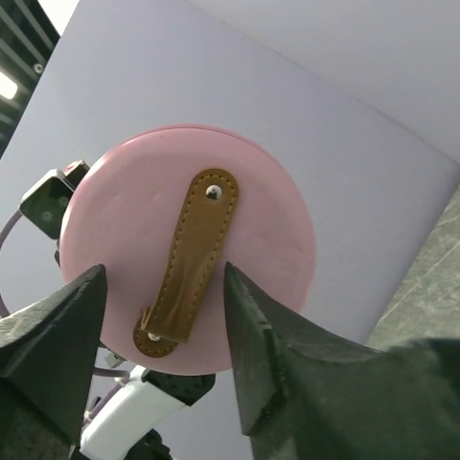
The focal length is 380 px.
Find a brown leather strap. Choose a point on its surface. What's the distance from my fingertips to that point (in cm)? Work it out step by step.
Where the fingertips would meet: at (163, 274), depth ≈ 14.9 cm
Brown leather strap: at (194, 249), depth ≈ 15.1 cm
Ahead = object depth − fingertip depth = 15.1 − 14.9 = 0.2 cm
Right of the fingertips ≈ 1.2 cm
Down from the fingertips ≈ -1.0 cm
Distance = √(ahead² + right² + down²) = √(0.2² + 1.2² + (-1.0)²) = 1.6 cm
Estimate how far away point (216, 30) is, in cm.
78.1
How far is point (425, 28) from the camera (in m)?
0.53
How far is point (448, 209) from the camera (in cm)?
77.0
